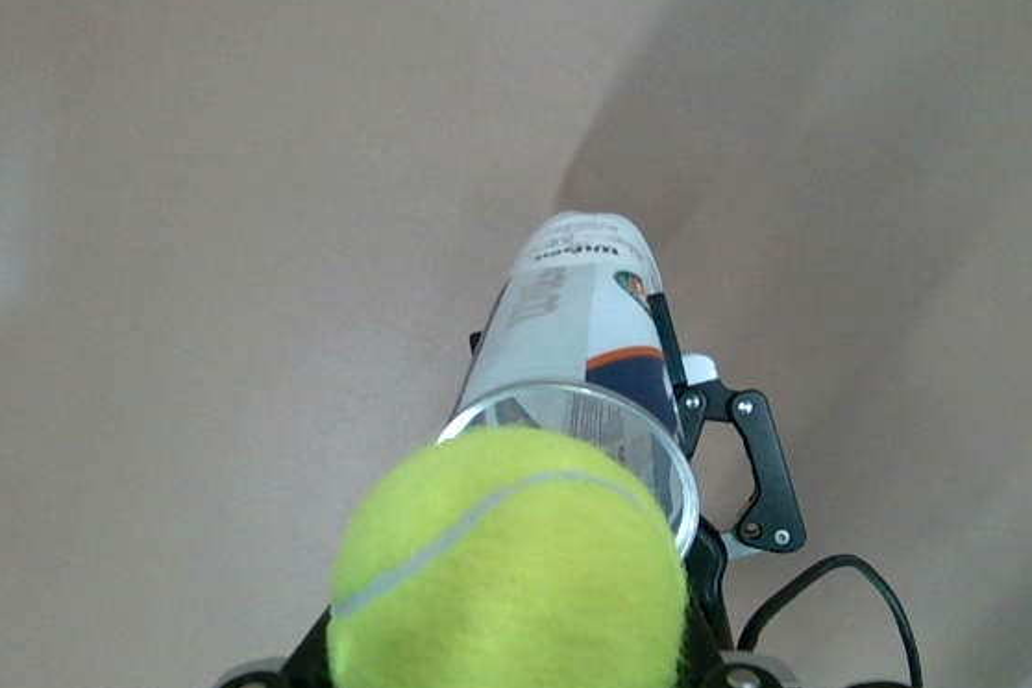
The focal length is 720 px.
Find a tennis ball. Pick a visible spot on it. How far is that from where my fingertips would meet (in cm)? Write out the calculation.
Where the fingertips would meet: at (515, 609), depth ≈ 16.4 cm
Tennis ball: at (507, 624), depth ≈ 10.1 cm
Ahead = object depth - fingertip depth = 10.1 - 16.4 = -6.3 cm
Right of the fingertips ≈ 0.3 cm
Down from the fingertips ≈ -2.1 cm
Straight-line distance = sqrt(ahead^2 + right^2 + down^2) = sqrt((-6.3)^2 + 0.3^2 + (-2.1)^2) = 6.6 cm
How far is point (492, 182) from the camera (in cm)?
40.2
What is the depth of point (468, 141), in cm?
39.3
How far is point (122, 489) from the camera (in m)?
0.49
